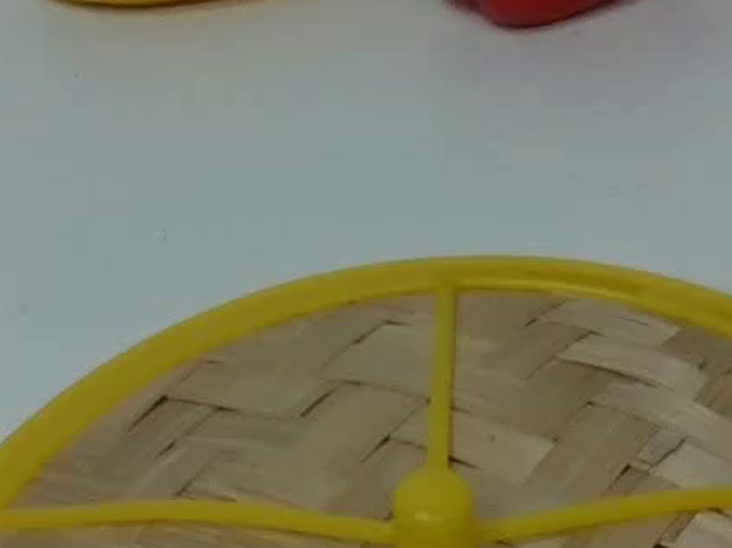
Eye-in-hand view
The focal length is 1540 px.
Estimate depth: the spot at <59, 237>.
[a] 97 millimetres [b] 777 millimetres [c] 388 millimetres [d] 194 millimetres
c
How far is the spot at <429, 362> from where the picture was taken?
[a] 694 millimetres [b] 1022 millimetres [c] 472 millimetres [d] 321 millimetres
d
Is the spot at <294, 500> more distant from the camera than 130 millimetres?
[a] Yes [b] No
a
